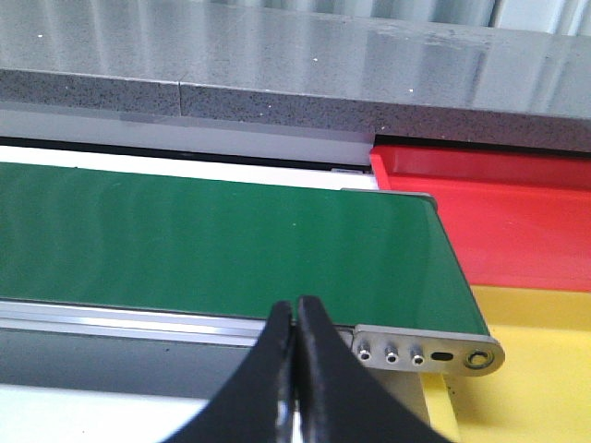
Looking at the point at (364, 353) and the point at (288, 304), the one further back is the point at (364, 353).
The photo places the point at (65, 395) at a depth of 27.3 cm.
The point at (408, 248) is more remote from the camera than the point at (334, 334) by 21.4 cm.
